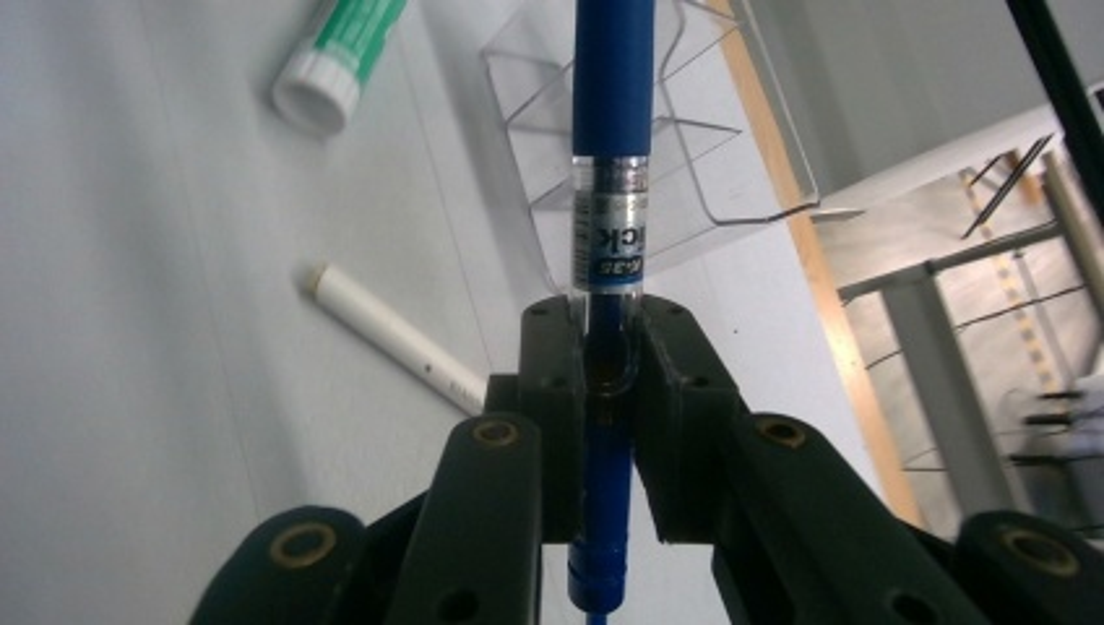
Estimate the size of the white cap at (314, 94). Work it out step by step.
Real span ≈ 2.7 cm
Endpoints: (297, 126), (335, 60)
Span in the image = √((335 - 297)² + (126 - 60)²) = 76 px
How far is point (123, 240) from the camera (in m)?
0.156
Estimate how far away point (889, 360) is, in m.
2.058
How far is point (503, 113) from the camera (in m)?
0.267
